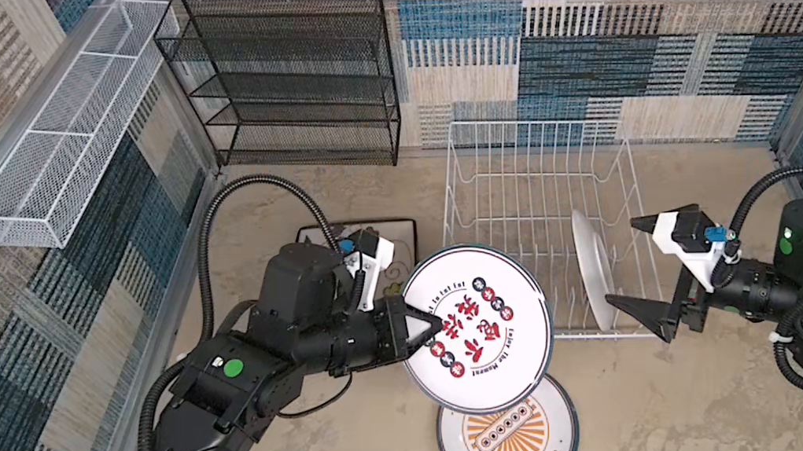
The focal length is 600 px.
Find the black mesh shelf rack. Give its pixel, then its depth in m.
(276, 76), 1.117 m
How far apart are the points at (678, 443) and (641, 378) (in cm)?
10.7
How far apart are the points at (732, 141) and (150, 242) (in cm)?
115.0
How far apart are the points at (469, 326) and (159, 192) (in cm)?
68.7
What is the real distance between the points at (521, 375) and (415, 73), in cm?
64.3
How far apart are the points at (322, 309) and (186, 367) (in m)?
0.119
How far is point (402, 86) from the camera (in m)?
1.149
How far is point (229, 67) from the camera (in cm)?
110.4
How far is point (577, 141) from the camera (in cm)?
113.7
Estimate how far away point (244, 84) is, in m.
1.128
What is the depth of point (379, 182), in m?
1.181
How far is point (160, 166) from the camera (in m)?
1.081
